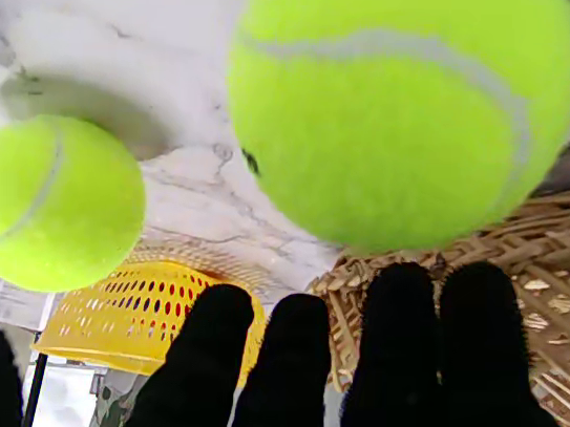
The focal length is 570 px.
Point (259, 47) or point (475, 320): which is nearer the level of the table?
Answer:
point (259, 47)
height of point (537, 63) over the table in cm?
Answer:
4.0 centimeters
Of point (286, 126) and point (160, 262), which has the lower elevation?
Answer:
point (160, 262)
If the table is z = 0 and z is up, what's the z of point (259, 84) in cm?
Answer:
4.3 centimeters
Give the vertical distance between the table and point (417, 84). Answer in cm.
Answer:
4.6 centimeters
